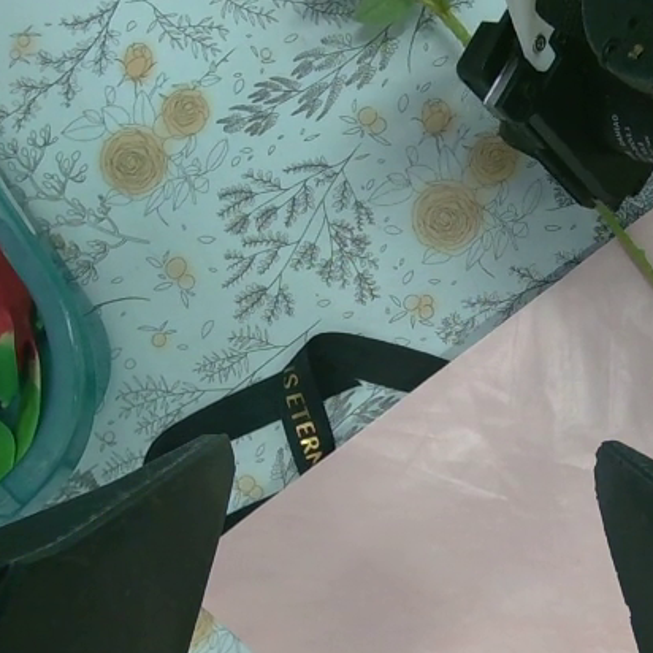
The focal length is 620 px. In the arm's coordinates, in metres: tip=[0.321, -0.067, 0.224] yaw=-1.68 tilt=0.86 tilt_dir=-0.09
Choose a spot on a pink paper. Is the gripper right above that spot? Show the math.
Pink paper: at (423, 593)
Spot straight below the gripper: (422, 402)
Offset right in the image ≈ 0.001 m
Offset up in the image ≈ -0.111 m
Image right, in the arm's axes = (cos(yaw), sin(yaw)) = (cos(-1.68), sin(-1.68)) = (-0.109, -0.994)
Image up, in the arm's axes = (-sin(yaw), cos(yaw)) = (0.994, -0.109)
Move = offset right × image right + offset up × image up = 0.001 × (-0.109, -0.994) + (-0.111) × (0.994, -0.109) = (-0.110, 0.011) m
Goal = tip + move = (0.321, -0.067) + (-0.110, 0.011) = (0.211, -0.056) m
Length of the move = √((-0.110)² + 0.011²) = 0.111 m
Lined up (within 0.02 m)? 0.111 ≥ 0.02, so no
